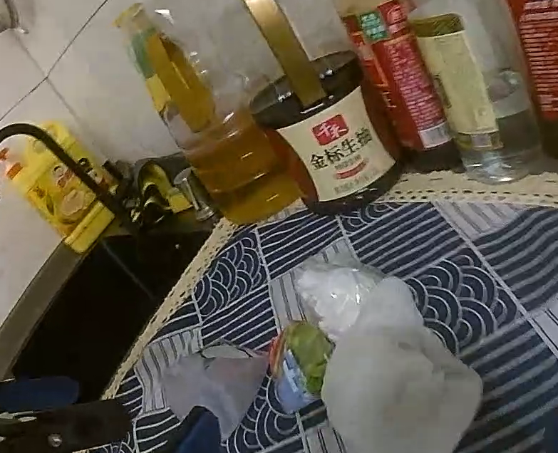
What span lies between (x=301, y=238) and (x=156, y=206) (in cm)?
32.4

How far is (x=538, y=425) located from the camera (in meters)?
0.16

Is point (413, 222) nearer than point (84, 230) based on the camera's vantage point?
Yes

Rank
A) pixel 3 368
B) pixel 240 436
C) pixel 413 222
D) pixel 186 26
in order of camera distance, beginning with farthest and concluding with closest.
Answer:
1. pixel 3 368
2. pixel 186 26
3. pixel 413 222
4. pixel 240 436

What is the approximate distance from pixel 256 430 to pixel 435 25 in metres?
0.28

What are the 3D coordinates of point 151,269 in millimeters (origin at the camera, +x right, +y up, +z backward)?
(-231, -70, -764)

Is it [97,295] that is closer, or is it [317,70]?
[317,70]

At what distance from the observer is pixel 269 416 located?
0.857 ft

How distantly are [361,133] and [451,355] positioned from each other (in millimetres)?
197

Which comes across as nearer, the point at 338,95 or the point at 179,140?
the point at 338,95

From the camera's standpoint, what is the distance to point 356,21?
0.958 ft

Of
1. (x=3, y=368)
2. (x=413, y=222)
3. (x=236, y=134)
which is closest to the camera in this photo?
(x=413, y=222)

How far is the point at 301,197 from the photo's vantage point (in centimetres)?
40.4

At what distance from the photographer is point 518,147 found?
274 millimetres

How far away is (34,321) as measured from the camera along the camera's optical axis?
27.81 inches

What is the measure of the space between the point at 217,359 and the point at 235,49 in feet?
0.89

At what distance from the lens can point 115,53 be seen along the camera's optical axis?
23.57 inches

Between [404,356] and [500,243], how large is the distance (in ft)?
0.41

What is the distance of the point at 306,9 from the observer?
33.6 centimetres

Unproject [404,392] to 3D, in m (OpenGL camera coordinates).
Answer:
(0.053, -0.071, -0.173)

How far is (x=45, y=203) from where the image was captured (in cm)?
73.5

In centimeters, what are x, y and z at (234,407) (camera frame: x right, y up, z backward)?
(-3.0, -10.8, -25.1)

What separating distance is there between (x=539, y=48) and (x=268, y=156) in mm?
258
